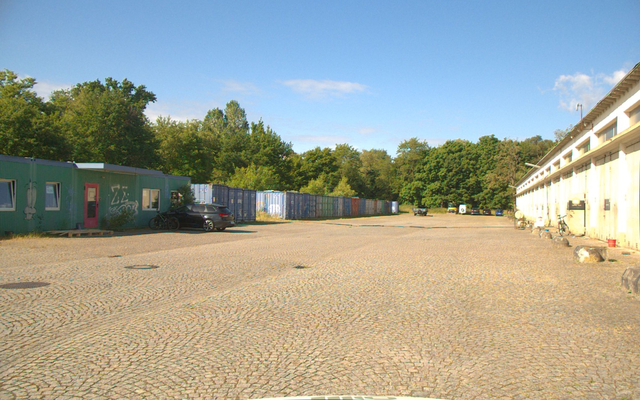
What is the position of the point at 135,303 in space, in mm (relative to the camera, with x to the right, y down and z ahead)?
(-3086, 1648, 8750)

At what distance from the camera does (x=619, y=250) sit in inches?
755

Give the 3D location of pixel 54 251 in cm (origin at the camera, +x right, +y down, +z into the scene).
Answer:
(-870, 169, 1731)

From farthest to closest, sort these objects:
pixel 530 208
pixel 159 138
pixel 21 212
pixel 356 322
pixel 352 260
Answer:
pixel 159 138 → pixel 530 208 → pixel 21 212 → pixel 352 260 → pixel 356 322

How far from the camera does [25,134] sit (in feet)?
147

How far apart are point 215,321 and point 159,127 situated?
7048 cm

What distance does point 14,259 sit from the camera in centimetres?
1486

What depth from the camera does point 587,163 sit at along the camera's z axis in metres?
28.3

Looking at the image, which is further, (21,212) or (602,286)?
(21,212)

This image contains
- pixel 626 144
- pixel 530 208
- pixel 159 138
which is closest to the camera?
pixel 626 144

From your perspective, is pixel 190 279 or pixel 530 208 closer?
pixel 190 279

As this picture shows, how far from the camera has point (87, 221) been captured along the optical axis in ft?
83.0

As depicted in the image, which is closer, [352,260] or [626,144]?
[352,260]

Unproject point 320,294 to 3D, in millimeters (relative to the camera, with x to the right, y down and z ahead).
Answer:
(-87, 1646, 9506)

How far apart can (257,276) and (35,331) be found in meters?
6.06

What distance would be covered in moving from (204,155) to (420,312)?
69773mm

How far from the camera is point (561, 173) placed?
37201 mm

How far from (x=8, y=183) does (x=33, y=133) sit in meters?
26.8

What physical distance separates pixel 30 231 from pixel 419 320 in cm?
1973

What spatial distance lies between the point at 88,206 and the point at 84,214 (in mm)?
432

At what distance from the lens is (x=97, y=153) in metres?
57.2

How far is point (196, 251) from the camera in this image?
18077mm

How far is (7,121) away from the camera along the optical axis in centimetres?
4343
